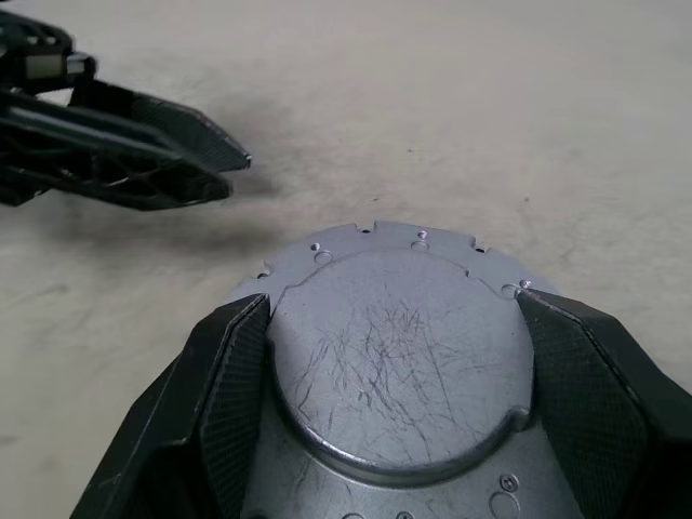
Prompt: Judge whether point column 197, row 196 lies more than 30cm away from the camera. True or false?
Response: false

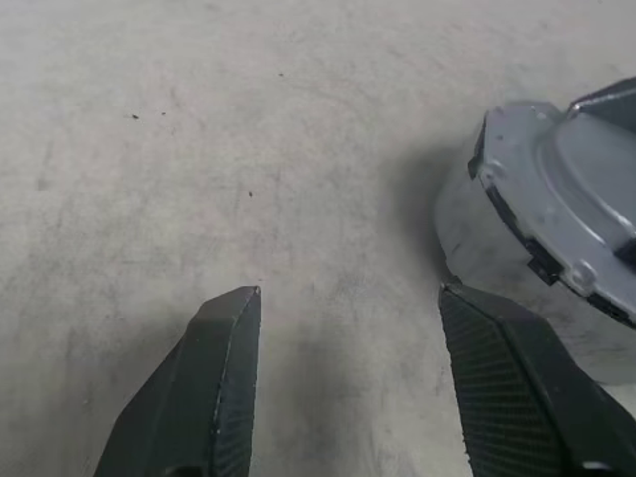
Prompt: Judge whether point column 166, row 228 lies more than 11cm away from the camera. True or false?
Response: true

